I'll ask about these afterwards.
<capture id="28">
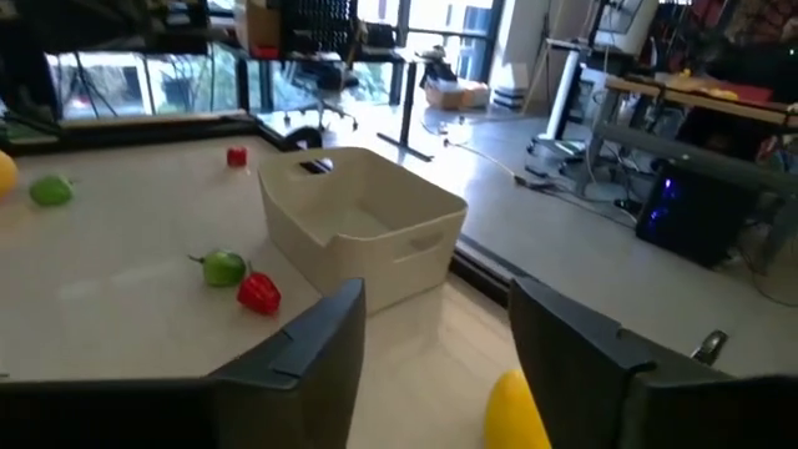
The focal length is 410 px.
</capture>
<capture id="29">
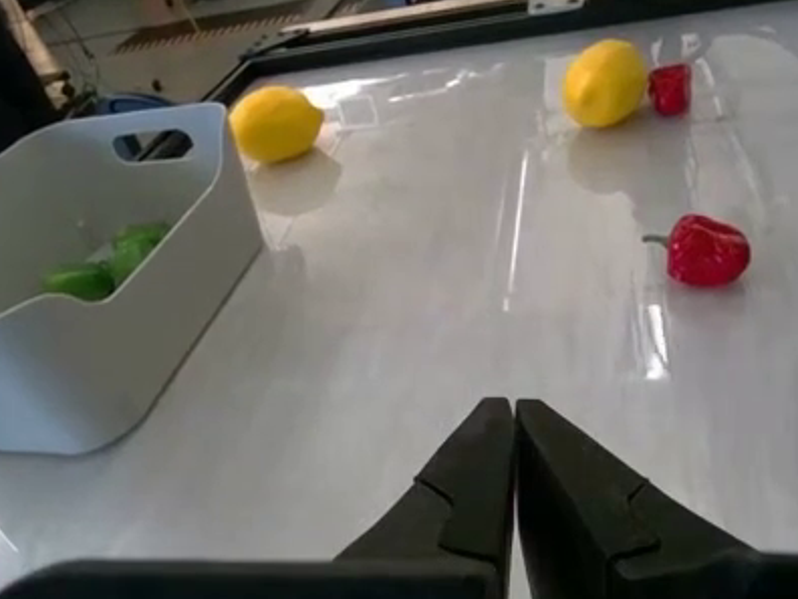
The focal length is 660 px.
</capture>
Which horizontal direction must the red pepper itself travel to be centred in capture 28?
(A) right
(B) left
A
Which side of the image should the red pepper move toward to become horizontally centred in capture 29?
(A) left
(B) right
A
